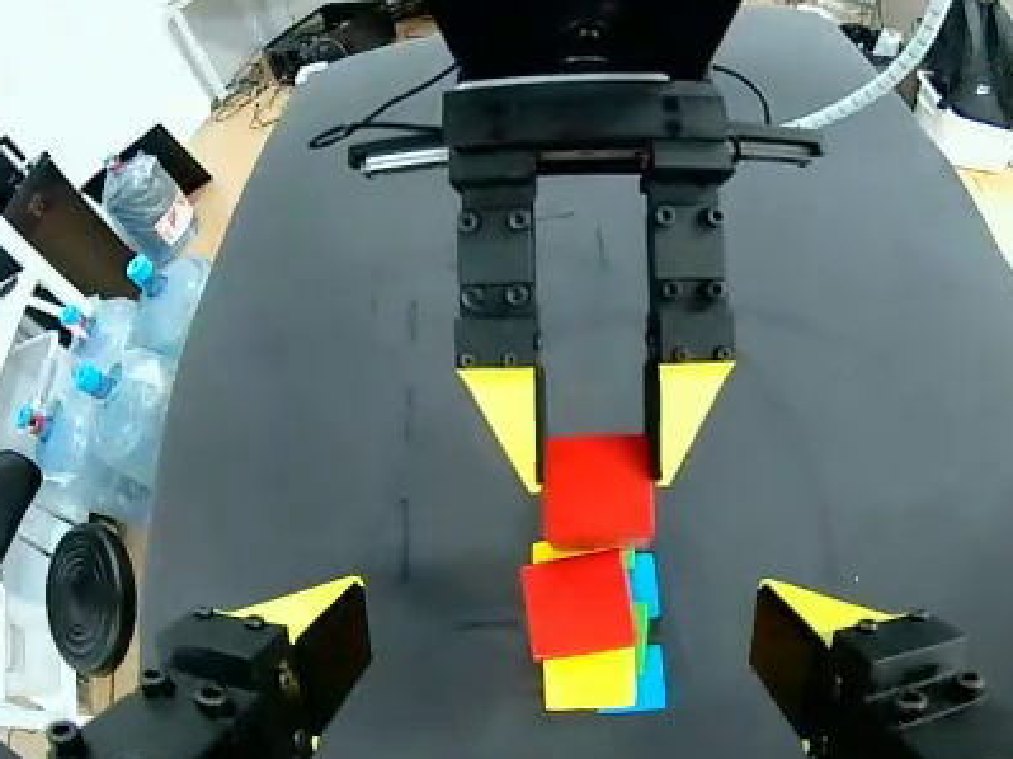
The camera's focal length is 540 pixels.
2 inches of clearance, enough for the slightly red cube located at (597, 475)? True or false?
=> true
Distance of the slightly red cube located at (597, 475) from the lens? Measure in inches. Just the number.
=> 6
